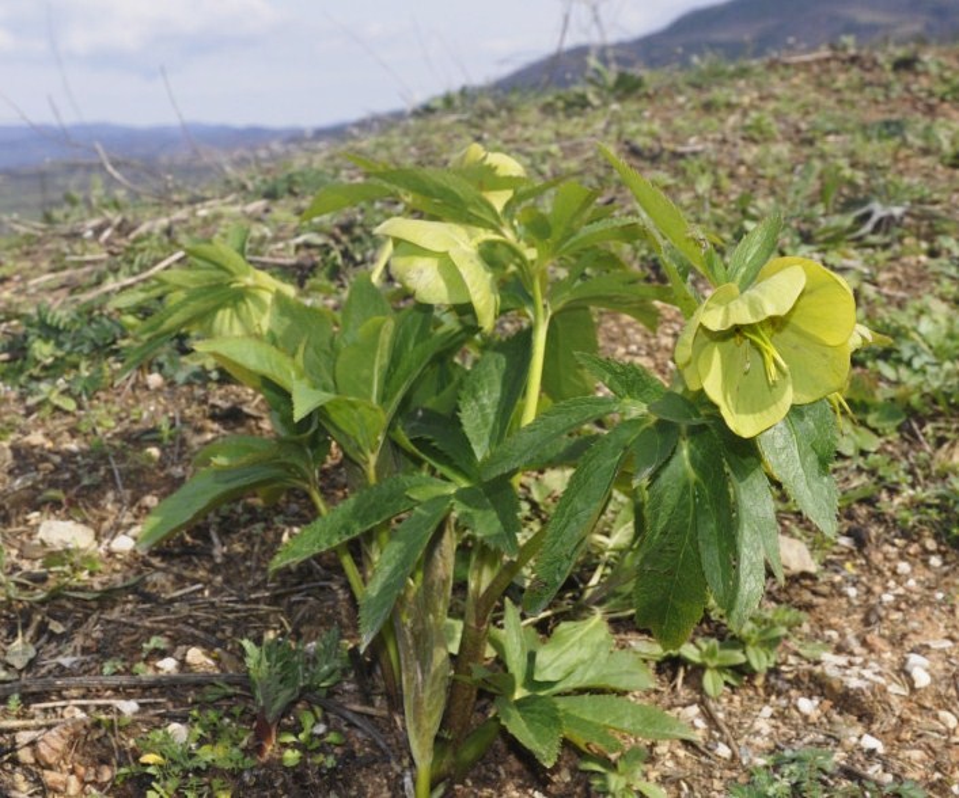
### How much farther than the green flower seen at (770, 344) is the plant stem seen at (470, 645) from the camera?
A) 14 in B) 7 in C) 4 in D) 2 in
C

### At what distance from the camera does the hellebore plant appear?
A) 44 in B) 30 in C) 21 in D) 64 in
C

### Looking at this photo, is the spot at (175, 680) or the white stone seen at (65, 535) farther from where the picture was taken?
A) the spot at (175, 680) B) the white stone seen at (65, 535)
B

